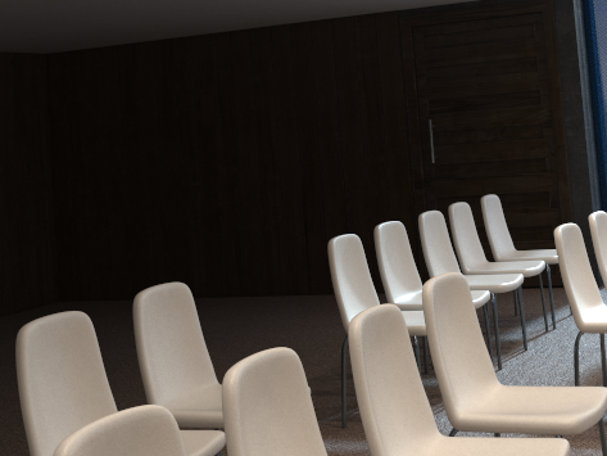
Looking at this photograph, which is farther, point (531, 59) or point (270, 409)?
point (531, 59)

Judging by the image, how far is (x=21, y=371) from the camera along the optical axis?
3.79 m

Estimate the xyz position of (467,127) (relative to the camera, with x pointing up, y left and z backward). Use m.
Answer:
(0.84, -1.40, -9.58)

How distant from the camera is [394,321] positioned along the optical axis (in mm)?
3517

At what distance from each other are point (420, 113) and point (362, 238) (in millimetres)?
1226

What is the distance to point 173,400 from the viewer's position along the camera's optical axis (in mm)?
4455

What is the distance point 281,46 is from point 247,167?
1.17m

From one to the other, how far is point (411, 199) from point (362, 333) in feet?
21.8

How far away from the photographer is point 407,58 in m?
9.74

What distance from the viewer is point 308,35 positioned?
1016 cm

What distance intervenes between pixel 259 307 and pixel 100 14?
9.56 ft

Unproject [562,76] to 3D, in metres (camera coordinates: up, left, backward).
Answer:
(1.23, -2.14, -9.12)

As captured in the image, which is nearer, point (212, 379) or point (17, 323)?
point (212, 379)

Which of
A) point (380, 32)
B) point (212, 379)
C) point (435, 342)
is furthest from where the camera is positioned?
point (380, 32)

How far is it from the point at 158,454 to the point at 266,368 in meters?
0.48

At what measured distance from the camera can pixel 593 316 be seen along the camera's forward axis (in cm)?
534

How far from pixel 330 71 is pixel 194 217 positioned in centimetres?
197

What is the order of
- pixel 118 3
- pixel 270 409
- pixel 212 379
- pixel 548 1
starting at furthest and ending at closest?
pixel 548 1, pixel 118 3, pixel 212 379, pixel 270 409

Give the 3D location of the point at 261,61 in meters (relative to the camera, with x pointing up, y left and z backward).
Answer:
(1.53, 0.40, -10.42)

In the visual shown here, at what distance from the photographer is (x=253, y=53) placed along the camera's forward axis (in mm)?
10452

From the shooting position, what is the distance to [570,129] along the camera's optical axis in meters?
9.14

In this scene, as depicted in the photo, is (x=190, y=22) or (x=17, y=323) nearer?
(x=190, y=22)

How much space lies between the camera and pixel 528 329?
7724 mm
